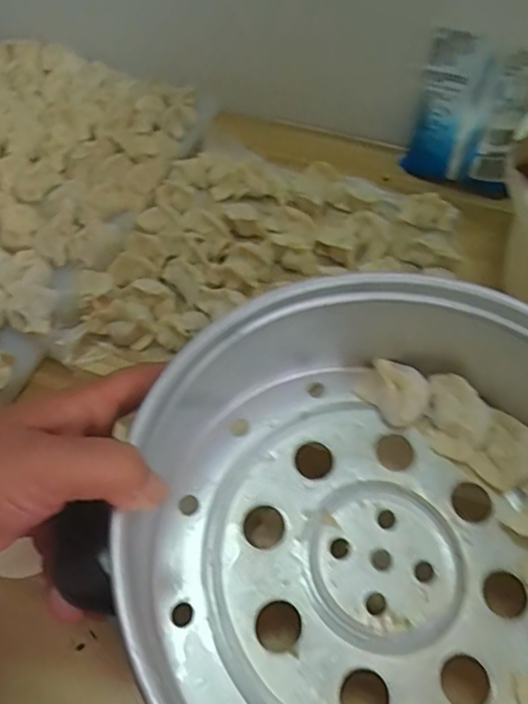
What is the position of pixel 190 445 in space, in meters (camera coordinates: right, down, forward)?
(-0.044, 0.055, 0.332)

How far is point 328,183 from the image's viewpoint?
532 mm

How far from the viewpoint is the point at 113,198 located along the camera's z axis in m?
0.492

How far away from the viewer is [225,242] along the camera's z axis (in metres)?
0.490

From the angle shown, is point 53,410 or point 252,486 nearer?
point 53,410

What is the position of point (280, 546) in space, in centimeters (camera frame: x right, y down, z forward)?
(0.9, 10.6, 30.8)

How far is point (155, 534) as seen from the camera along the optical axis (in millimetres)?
302

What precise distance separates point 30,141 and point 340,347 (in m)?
0.362

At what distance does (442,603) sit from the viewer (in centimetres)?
29.9

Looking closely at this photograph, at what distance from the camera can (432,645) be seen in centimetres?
28.7

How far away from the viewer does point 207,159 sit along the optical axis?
0.533 m

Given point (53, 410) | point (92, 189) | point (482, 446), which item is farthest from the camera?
point (92, 189)

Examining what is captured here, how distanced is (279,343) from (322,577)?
0.139 m

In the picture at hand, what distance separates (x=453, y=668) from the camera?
0.282 metres

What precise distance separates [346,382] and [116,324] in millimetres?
181

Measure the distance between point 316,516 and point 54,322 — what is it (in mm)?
240

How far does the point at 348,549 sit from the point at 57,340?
0.806 ft

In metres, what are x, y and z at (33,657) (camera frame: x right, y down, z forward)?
(-0.128, 0.169, 0.311)

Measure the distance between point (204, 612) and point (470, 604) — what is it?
0.138 metres

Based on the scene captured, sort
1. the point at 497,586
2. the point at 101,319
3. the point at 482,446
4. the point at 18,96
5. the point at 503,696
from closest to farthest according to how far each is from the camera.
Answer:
the point at 503,696, the point at 497,586, the point at 482,446, the point at 101,319, the point at 18,96

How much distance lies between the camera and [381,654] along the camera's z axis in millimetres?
284

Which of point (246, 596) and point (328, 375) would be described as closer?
point (246, 596)

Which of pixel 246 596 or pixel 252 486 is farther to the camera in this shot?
pixel 252 486
